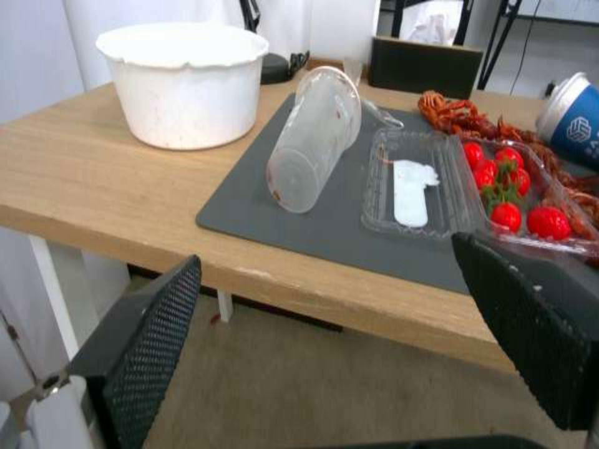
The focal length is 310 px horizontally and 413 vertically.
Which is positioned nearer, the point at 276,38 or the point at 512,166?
the point at 512,166

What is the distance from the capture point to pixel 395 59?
0.659 metres

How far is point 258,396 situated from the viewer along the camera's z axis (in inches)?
39.54

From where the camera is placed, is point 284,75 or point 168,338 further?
point 284,75

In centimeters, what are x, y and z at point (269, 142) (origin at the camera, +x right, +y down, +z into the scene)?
(-4.2, -9.3, 44.1)

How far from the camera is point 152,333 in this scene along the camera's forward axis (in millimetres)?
84

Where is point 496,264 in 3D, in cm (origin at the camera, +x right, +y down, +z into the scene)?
(6.0, 0.8, 9.1)

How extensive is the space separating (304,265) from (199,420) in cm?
86.2

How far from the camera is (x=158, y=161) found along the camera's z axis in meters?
0.382

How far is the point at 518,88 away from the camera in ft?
8.288

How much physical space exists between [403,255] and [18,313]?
131.4cm

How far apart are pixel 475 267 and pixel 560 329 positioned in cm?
3.3

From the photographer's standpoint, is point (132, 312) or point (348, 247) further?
point (348, 247)

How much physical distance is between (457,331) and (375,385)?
36.31 inches

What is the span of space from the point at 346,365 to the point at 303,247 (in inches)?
36.19

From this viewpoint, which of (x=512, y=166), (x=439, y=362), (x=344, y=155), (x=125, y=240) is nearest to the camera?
(x=125, y=240)

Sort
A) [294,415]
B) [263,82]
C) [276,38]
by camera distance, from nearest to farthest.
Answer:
[263,82], [276,38], [294,415]

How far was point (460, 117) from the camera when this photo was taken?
500mm

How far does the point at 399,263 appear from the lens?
271 millimetres

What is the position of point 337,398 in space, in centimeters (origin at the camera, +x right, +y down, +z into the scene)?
(13.3, 43.1, 102.1)

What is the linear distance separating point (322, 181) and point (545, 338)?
0.238 meters

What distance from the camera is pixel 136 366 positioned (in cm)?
7.6

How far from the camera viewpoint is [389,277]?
25.8 centimetres
